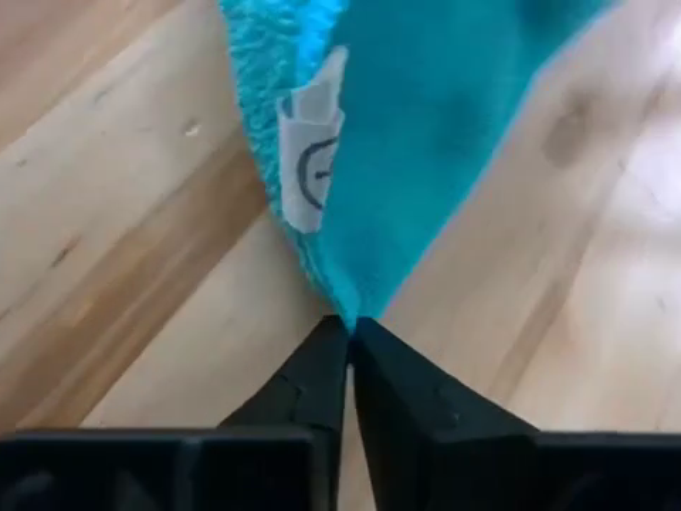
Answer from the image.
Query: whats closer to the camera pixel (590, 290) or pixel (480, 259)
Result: Pixel (480, 259).
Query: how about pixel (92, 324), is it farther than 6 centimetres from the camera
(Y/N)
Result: Y.
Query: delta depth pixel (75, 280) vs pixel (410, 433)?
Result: 2.4 centimetres.
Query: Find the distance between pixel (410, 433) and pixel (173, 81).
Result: 8.5 centimetres.
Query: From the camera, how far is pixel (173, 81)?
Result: 9.8 centimetres.
